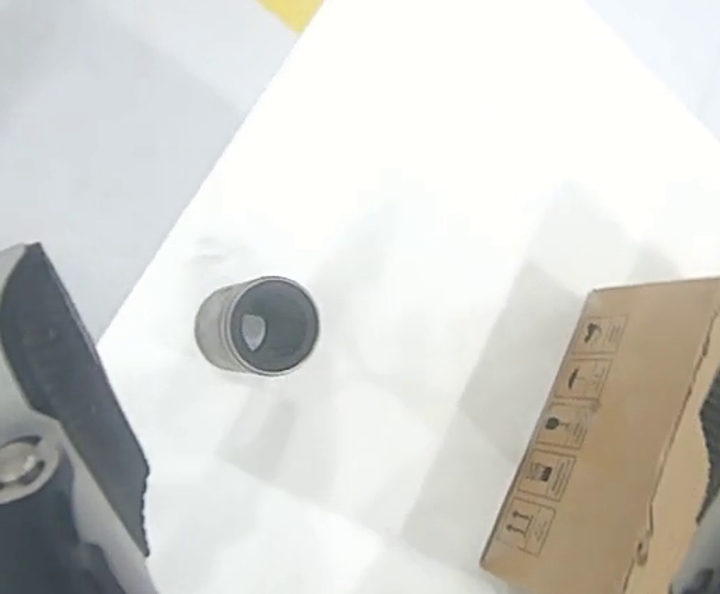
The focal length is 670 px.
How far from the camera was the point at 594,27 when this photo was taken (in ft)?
1.853

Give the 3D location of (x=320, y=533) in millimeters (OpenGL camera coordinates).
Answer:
(-25, -148, -430)

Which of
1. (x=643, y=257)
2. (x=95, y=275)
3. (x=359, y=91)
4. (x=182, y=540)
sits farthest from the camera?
(x=95, y=275)

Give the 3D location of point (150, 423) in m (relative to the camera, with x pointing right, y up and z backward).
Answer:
(-0.117, -0.071, -0.391)

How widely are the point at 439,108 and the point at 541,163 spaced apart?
101 millimetres

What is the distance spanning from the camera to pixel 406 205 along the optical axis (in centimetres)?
47.1

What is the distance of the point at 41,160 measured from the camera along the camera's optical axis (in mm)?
927

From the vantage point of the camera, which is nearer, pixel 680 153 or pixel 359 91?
pixel 359 91

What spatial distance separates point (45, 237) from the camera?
3.039ft

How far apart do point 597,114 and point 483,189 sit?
5.80 inches

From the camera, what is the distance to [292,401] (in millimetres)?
428

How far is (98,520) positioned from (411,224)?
0.400 metres

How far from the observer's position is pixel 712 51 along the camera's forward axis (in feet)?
5.252

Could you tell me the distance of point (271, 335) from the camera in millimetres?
349

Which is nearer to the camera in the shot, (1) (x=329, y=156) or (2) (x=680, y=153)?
(1) (x=329, y=156)

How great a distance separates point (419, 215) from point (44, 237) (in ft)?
2.115

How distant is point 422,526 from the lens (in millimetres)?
461

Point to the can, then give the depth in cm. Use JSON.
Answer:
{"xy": [259, 328], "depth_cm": 35.1}
